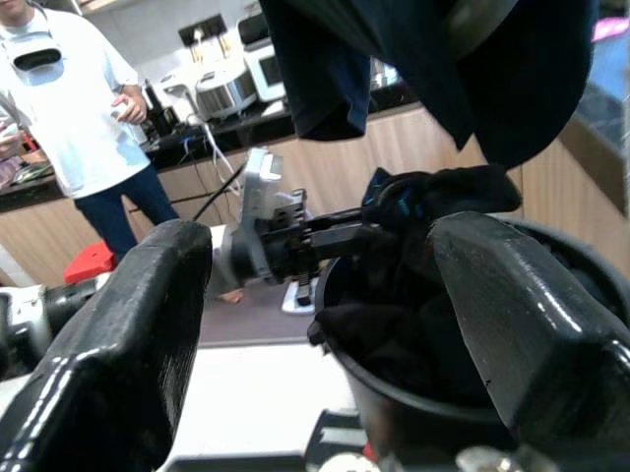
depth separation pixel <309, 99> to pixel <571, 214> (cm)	36
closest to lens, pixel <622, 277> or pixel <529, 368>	pixel <529, 368>
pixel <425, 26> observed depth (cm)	25
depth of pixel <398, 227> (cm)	31
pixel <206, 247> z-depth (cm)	10
